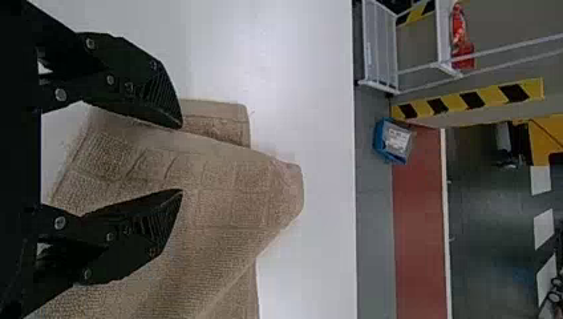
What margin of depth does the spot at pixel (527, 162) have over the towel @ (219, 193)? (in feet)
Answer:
10.7
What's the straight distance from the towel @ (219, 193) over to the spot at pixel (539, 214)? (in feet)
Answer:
22.9
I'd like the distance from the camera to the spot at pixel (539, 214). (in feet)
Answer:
17.2
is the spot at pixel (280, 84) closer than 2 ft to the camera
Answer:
yep
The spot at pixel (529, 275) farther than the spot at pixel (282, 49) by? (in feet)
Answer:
13.7
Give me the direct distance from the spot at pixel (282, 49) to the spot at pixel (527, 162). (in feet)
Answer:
14.5
